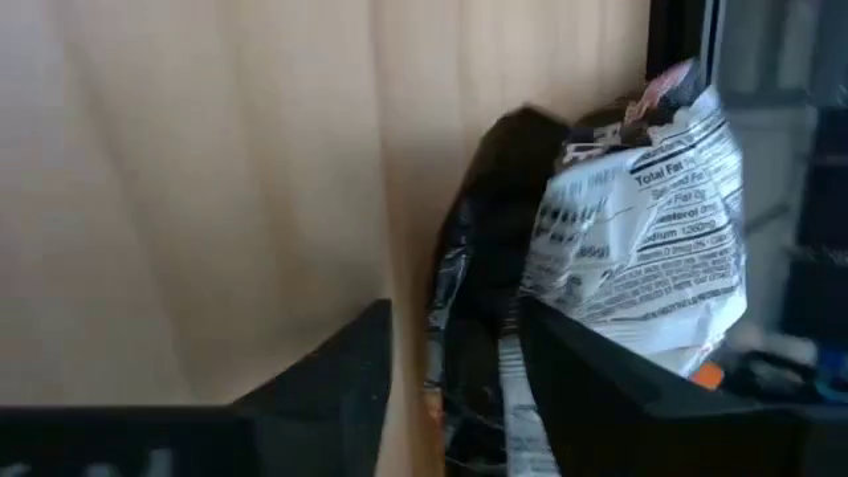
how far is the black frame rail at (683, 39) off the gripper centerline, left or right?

3.5 inches right

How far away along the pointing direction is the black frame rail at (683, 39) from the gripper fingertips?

3.3 inches

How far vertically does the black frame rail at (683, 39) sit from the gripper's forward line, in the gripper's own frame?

2.8 inches up

